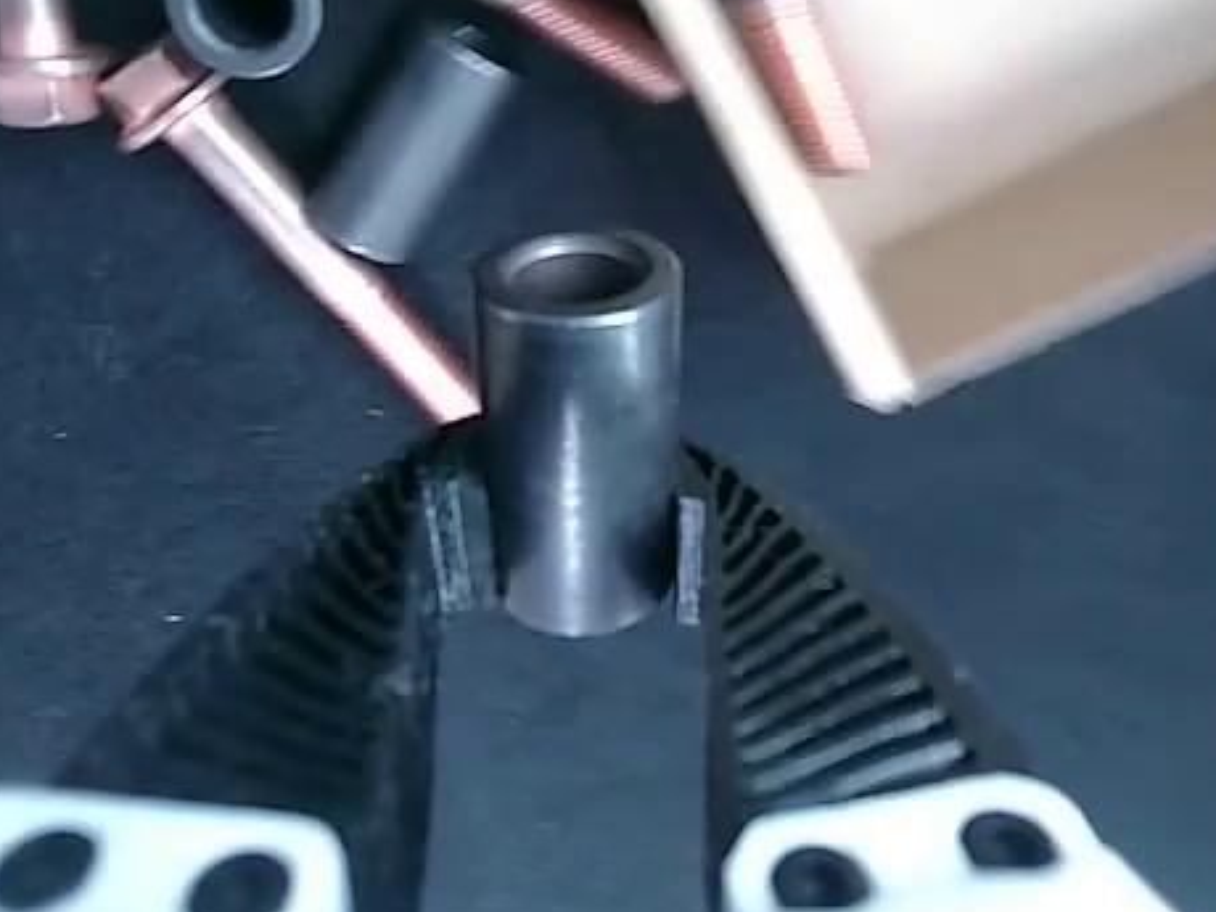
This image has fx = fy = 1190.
1. Should someone behind the camera, looking the same way, grab the cardboard box seen at (x=934, y=30) with their left or right hand if they want to reach across their body?
left
2. Sharing only one half of the picture, left or right, which half would mostly show the cardboard box seen at (x=934, y=30)?
right
